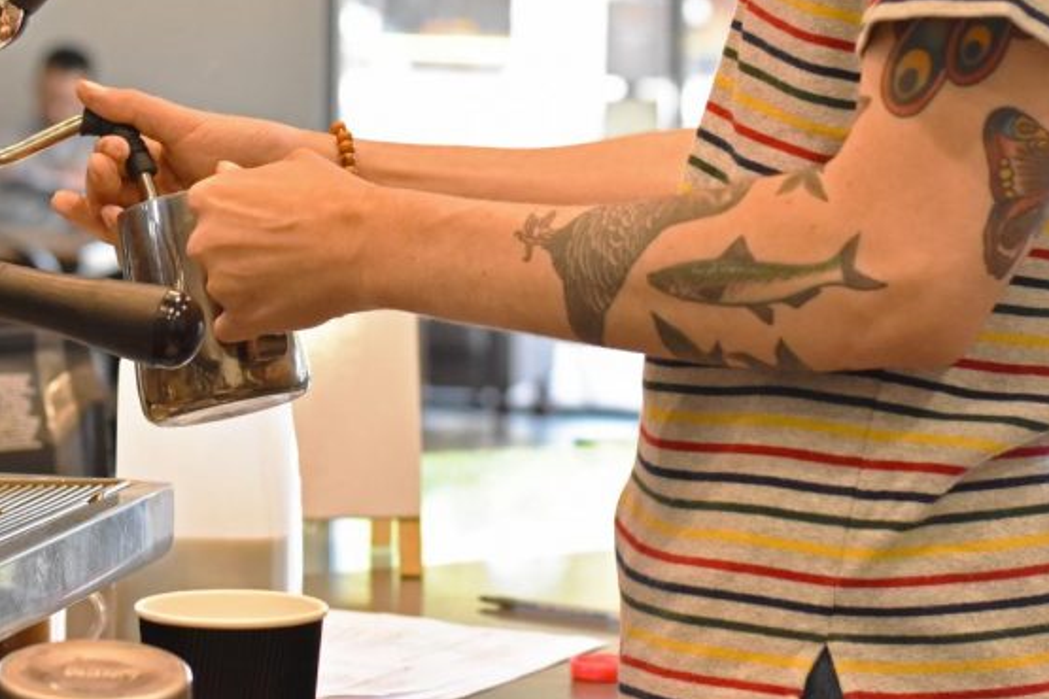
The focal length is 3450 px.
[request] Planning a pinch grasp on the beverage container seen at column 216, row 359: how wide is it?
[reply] 0.07 m
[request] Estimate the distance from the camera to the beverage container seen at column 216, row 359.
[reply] 1.63 m
